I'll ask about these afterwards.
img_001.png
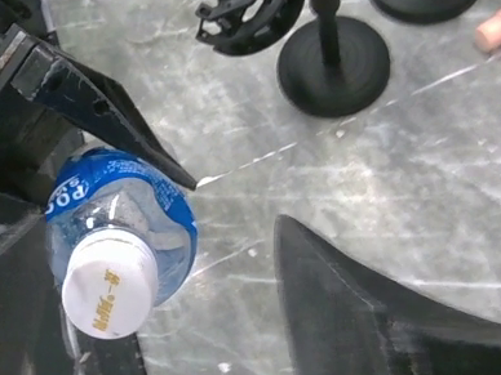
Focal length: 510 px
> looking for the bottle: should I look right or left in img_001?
Left.
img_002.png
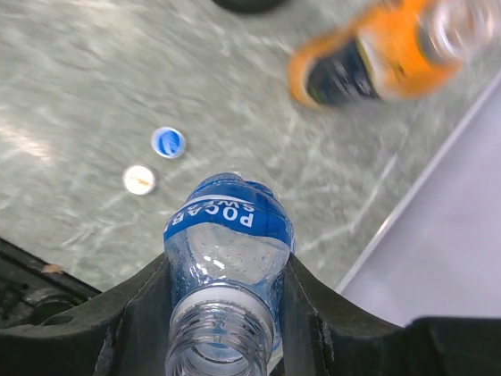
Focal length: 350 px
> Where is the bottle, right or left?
Right.
